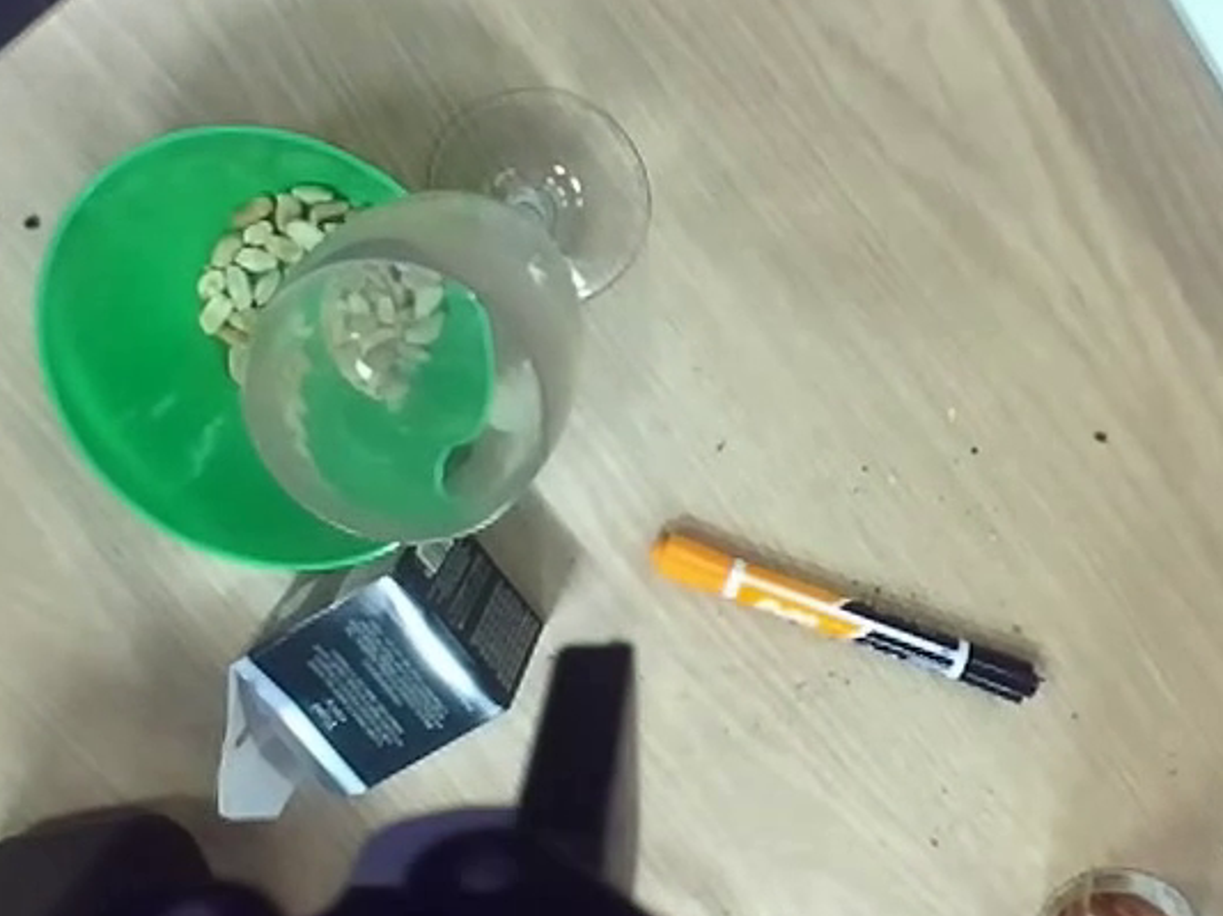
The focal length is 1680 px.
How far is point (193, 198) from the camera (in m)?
0.593
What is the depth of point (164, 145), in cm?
54.2
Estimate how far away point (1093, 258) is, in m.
0.607
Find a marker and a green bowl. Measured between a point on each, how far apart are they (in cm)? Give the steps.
Marker: at (694, 561), depth ≈ 64.6 cm
Green bowl: at (143, 389), depth ≈ 61.3 cm
Gap across the image ≈ 20.8 cm
Depth gap = 64.6 − 61.3 = 3.3 cm
Total distance = √(gap across the image² + depth gap²) = √(20.8² + 3.3²) = 21.1 cm
